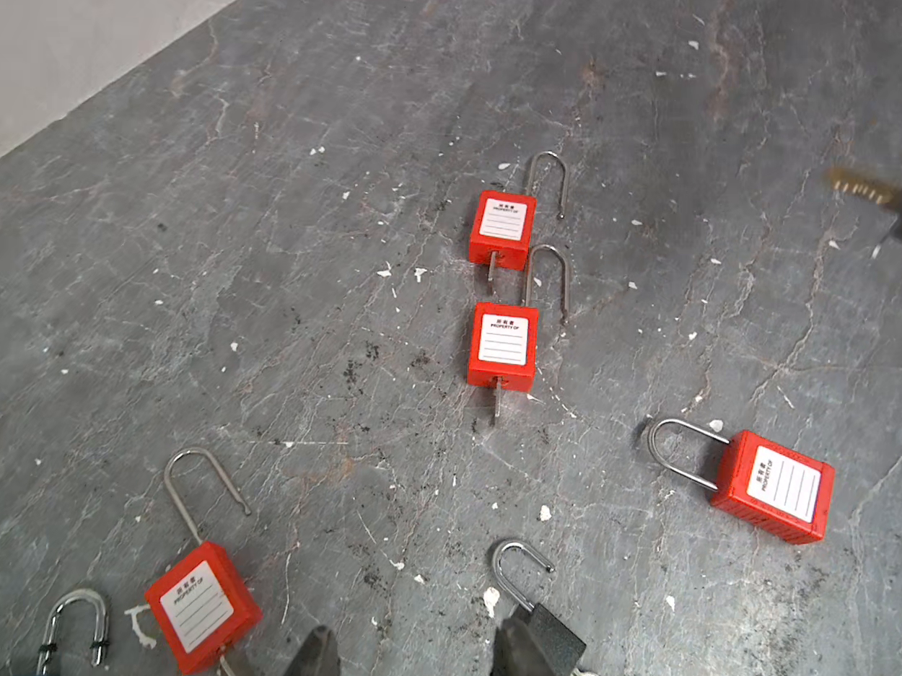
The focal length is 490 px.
If this shot were printed on clear film and looked at from the front, would the shackle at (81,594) appear on the right or left of the lock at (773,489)?

Left.

If the red padlock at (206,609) were moved halfway toward the lock, would it then be left of the lock in the camera's view?

Yes.

Suppose a haze effect is added that grows stronger toward the bottom of the picture; which of the shackle or the lock looks hazier?

The shackle.

With x growing to the right, is centre_x minus the shackle's x less than zero?

No.

